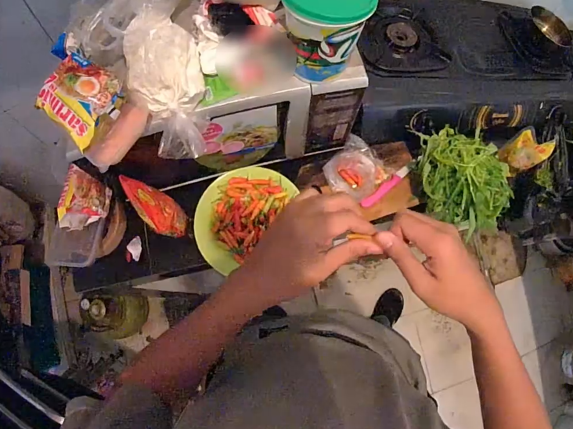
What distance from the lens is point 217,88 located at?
491mm

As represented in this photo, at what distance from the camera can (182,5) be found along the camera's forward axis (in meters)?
0.531

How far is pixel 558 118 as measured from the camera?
714 millimetres

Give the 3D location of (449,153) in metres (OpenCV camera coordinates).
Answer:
(0.312, -0.124, 0.639)

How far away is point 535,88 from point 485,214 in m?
0.391

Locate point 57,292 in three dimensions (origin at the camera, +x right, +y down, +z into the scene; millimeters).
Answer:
(-1106, 339, 1414)

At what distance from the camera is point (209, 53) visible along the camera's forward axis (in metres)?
0.483

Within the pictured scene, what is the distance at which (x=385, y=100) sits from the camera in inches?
27.90

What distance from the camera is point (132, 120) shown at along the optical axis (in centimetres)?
45.8

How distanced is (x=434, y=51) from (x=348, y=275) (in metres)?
0.986

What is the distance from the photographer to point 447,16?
2.333ft

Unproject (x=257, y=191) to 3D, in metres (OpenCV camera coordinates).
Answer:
(-0.057, -0.045, 0.693)

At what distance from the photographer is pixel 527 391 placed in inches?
11.63

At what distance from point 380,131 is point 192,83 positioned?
420mm

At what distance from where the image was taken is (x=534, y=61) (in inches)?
27.57
